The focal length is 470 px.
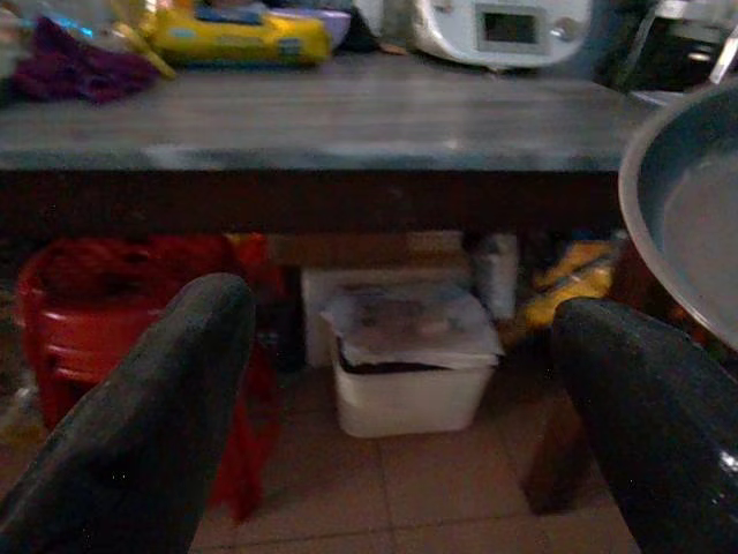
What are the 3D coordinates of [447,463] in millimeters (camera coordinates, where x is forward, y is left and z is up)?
(964, -153, -386)

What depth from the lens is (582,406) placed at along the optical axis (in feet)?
0.295

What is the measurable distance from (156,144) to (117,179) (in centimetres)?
4.8

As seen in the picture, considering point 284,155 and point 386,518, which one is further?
point 386,518

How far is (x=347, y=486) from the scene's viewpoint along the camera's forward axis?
2.971ft

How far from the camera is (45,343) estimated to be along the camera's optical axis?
588 millimetres

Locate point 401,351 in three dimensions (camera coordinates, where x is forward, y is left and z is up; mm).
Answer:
(856, -51, -138)

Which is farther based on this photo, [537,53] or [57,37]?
[537,53]

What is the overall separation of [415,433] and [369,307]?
0.998ft

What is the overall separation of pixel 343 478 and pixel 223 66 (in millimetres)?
755

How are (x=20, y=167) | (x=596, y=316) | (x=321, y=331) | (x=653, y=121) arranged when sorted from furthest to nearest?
(x=321, y=331) > (x=20, y=167) > (x=653, y=121) > (x=596, y=316)

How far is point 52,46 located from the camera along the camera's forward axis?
474 millimetres

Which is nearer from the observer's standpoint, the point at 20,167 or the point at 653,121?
the point at 653,121

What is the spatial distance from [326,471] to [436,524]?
230 mm

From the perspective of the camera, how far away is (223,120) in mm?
441

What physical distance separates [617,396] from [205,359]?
69 millimetres

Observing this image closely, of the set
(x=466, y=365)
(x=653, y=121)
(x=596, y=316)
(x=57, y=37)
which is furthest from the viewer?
(x=466, y=365)

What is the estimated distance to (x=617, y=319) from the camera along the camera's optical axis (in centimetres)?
8.6

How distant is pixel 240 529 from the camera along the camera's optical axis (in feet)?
2.724

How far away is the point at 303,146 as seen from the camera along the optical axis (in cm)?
40.0

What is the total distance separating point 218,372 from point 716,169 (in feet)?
0.744

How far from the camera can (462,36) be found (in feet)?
2.421

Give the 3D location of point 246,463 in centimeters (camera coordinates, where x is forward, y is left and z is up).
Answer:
(80.8, 22.1, -32.4)
